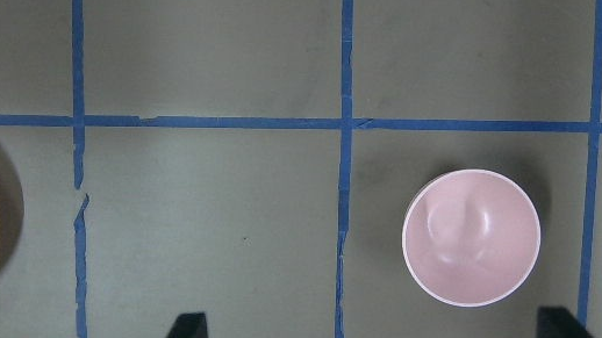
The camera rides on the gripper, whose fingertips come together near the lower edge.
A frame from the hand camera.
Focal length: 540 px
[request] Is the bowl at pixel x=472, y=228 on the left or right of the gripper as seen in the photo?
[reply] right
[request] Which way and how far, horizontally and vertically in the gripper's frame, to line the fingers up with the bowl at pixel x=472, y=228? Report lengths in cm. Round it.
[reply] right by 12 centimetres; down by 7 centimetres
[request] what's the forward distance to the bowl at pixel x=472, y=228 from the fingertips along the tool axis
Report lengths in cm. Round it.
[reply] 34 centimetres
